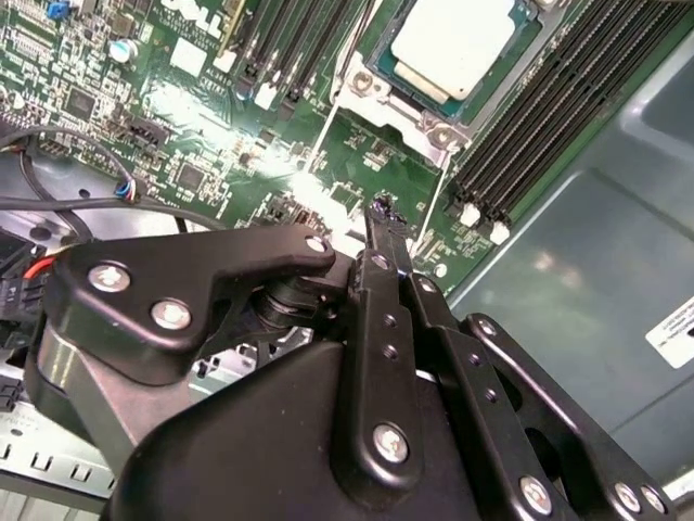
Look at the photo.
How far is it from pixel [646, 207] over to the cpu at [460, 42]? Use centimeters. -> about 10.3 centimetres
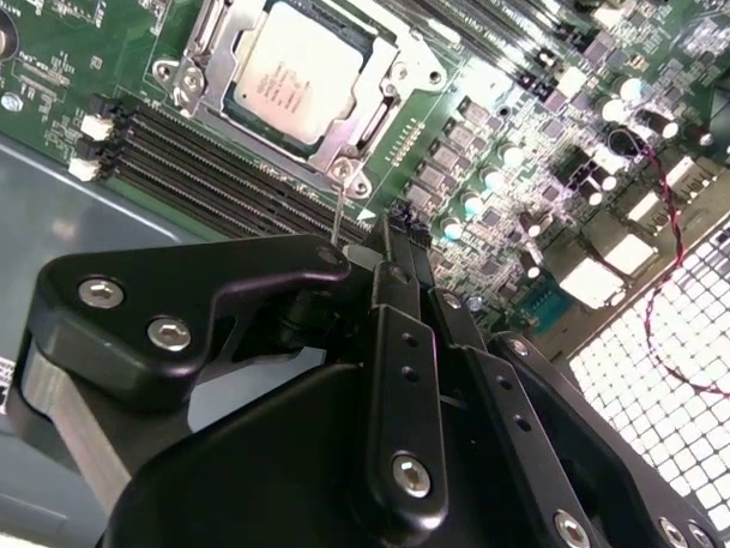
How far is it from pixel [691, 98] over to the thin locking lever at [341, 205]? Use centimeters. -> about 15.1 centimetres
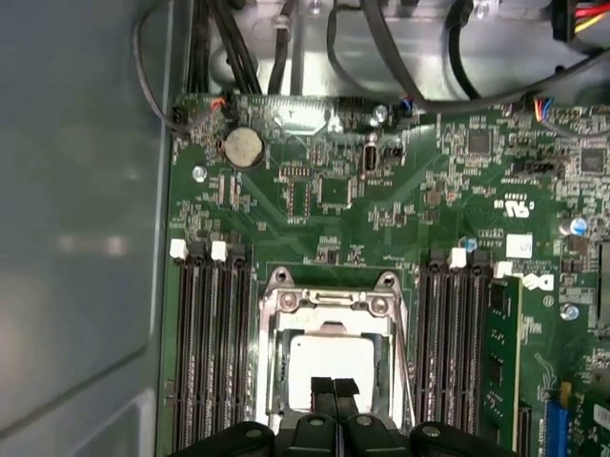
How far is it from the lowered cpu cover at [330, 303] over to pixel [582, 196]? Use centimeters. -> about 14.2 centimetres
